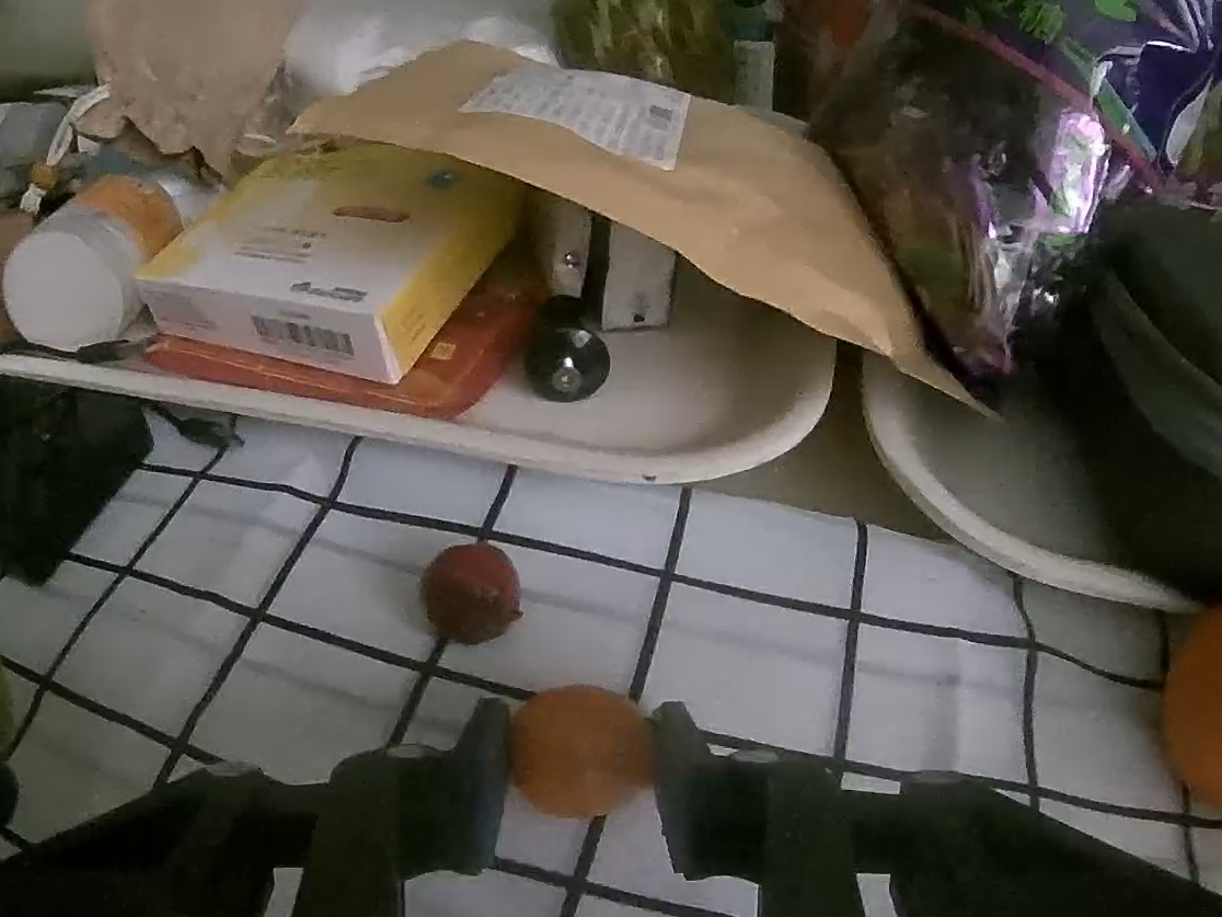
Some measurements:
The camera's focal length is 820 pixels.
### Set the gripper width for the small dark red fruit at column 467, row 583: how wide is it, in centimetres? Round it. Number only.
2

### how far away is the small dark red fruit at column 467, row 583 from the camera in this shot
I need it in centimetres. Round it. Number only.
18

